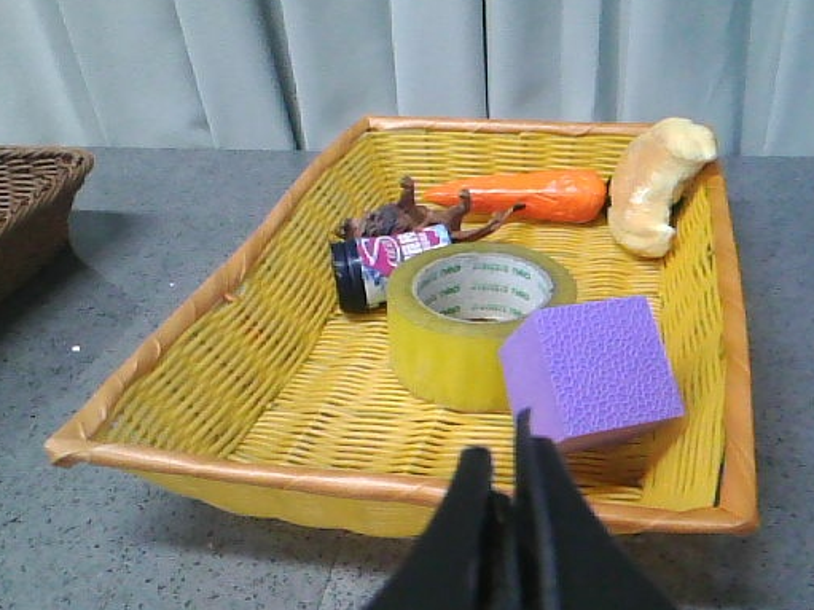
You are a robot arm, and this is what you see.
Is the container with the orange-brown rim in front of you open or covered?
It is open, with no cover over it.
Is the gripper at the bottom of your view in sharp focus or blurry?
Blurry
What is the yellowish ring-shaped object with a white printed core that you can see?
A roll of packing tape
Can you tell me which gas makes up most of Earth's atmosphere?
Nitrogen
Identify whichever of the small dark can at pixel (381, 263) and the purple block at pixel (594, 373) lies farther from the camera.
the small dark can
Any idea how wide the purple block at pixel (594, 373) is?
about 8.2 cm
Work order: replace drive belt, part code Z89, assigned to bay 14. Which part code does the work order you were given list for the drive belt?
Z89
